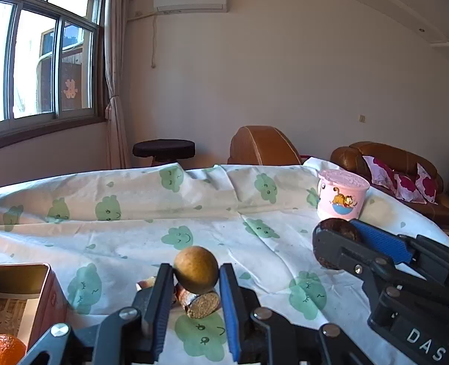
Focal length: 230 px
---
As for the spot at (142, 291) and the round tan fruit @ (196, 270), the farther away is the round tan fruit @ (196, 270).
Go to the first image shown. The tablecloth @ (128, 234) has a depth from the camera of 11.8 inches.
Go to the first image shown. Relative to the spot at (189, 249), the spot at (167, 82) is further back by 84.5 inches.
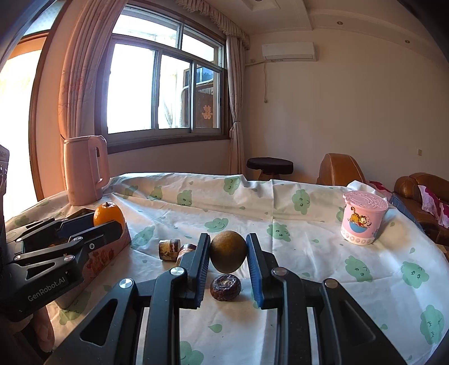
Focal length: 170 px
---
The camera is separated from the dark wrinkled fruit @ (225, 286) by 6.7 inches.
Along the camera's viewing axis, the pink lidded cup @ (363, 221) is 9.3 inches out.
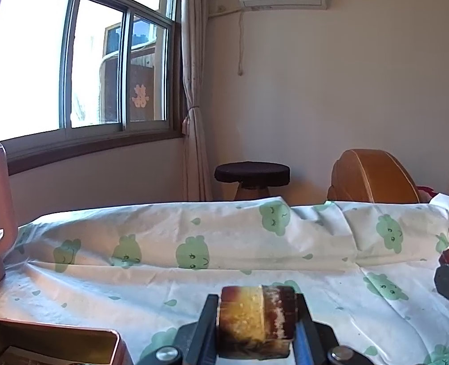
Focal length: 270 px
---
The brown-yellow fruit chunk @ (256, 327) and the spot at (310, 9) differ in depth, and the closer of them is the brown-yellow fruit chunk @ (256, 327).
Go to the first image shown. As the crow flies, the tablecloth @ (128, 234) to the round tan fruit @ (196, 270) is 9.0 inches.
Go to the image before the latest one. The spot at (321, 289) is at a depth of 2.5 inches.
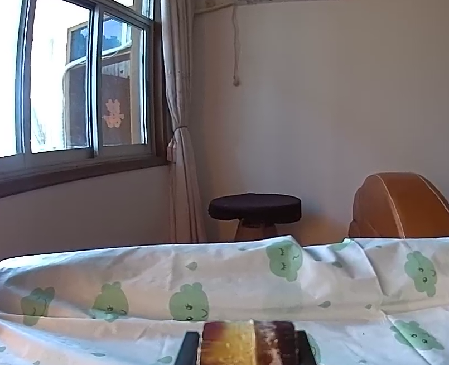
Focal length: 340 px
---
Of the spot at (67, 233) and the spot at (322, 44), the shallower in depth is the spot at (67, 233).
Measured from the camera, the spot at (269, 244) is 16.2 inches away.
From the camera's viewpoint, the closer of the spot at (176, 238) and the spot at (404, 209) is the spot at (404, 209).
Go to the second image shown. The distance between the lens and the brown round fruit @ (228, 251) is 4.1 inches.
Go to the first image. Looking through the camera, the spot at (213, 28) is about 82.1 inches away.
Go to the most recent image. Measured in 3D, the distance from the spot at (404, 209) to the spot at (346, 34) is 63.9 inches.
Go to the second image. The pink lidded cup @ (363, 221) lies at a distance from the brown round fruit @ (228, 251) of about 11.0 inches.
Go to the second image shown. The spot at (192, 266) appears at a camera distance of 3.2 inches.
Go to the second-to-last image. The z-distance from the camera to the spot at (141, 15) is 67.2 inches.
